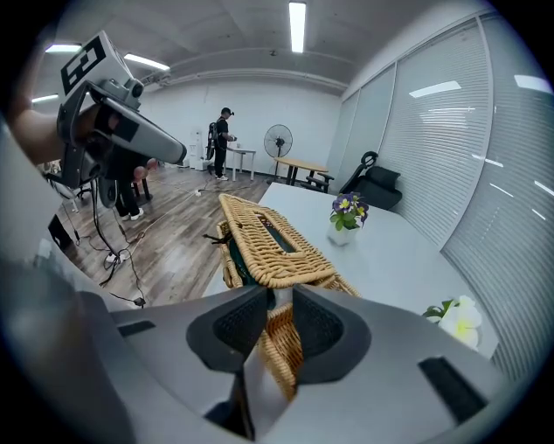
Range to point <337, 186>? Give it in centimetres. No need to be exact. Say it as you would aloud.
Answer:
two hundred twenty-four centimetres
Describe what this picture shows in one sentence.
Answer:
A gripper's jaws hold part of a woven basket at a white table with potted flowers, in a large room where people and equipment can be seen in the background.
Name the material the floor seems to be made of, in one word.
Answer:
Wood
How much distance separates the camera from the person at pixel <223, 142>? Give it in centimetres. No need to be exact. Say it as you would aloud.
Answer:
two hundred fifty-six centimetres
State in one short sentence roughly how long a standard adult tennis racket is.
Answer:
A standard adult tennis racket is about 69 centimetres (27 inches) long.
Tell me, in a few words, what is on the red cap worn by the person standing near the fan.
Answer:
The cap is black, not red.
